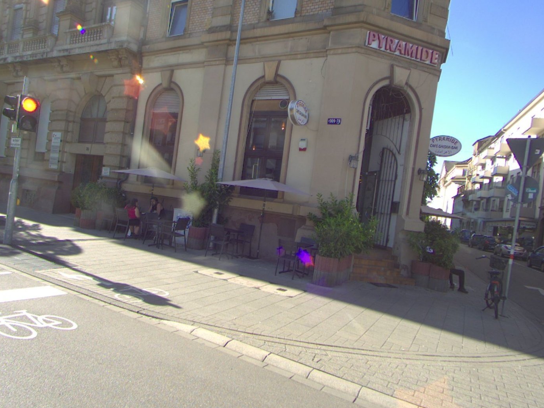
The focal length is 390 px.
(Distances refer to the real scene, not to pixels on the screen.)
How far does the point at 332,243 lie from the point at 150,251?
4.60 meters

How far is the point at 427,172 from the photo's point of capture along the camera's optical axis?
35.5 feet

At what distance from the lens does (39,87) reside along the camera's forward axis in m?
16.1

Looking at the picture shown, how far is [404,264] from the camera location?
35.1ft

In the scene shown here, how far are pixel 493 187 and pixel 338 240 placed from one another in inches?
2272

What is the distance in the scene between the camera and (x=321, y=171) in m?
10.3

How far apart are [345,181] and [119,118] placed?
8734 millimetres

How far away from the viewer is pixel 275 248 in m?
10.9

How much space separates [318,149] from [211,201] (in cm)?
334

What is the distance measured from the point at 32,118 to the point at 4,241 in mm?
2680

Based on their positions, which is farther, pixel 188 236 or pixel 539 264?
pixel 539 264

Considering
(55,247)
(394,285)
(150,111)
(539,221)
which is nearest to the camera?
(55,247)

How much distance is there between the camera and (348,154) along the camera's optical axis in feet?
33.2

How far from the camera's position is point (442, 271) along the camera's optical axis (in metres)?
10.2

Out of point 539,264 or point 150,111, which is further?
point 539,264

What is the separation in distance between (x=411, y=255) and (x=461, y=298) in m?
1.55

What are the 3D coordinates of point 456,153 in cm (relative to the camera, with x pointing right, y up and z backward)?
(544, 144, -1210)

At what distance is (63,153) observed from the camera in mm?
15448

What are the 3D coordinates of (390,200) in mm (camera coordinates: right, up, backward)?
(3328, 84, -11393)

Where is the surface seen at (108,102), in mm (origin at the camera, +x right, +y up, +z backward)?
(-6280, 3754, -14448)

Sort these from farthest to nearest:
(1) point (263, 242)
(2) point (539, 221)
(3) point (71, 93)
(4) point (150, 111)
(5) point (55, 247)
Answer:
(2) point (539, 221)
(3) point (71, 93)
(4) point (150, 111)
(1) point (263, 242)
(5) point (55, 247)

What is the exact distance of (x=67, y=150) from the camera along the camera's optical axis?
50.7 feet

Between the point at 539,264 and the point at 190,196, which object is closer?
the point at 190,196
